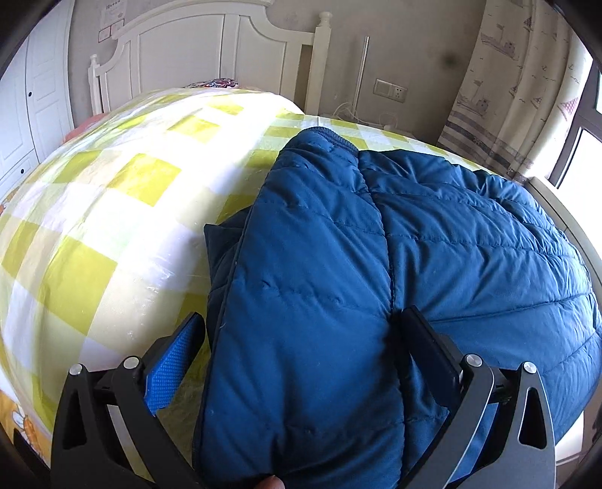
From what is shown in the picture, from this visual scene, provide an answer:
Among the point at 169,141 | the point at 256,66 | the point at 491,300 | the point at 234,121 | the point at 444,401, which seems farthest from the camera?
the point at 256,66

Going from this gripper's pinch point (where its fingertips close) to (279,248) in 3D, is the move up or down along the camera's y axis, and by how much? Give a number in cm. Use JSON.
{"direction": "up", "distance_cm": 3.5}

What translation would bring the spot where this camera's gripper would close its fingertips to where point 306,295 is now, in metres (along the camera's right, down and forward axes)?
(0.003, -0.015, -0.032)

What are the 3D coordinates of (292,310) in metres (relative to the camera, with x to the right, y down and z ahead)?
(-0.003, 0.025, 0.093)

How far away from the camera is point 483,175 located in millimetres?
215

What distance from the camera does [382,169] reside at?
190 millimetres

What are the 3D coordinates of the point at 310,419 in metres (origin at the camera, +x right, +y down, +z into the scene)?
(0.004, 0.064, 0.070)

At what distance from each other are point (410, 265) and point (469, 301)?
0.153 ft

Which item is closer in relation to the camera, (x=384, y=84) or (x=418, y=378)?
(x=418, y=378)

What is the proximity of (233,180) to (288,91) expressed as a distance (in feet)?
3.293

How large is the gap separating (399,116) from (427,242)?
120.4 centimetres

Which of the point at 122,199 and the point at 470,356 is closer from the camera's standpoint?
the point at 470,356

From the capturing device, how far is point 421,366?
0.264 feet

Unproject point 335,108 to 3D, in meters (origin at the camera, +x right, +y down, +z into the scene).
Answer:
(0.173, -0.712, 1.010)

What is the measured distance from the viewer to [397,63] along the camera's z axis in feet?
2.619

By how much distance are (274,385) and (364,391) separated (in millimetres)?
37

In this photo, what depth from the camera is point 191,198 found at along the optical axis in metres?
0.186

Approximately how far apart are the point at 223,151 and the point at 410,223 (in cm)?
21.9

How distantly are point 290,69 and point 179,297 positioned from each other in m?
1.151

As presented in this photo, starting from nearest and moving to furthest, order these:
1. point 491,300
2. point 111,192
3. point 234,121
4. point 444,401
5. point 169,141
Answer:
1. point 444,401
2. point 491,300
3. point 111,192
4. point 169,141
5. point 234,121

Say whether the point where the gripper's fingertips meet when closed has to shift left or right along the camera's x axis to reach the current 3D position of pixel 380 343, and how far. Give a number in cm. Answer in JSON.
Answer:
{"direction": "right", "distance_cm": 3.7}

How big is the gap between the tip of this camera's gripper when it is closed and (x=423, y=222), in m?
0.098

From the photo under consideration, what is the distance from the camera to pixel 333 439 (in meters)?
0.065

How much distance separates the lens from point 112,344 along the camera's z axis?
3.63 inches

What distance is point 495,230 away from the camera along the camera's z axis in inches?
5.62

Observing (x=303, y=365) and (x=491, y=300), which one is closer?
(x=303, y=365)

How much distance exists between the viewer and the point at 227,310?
90mm
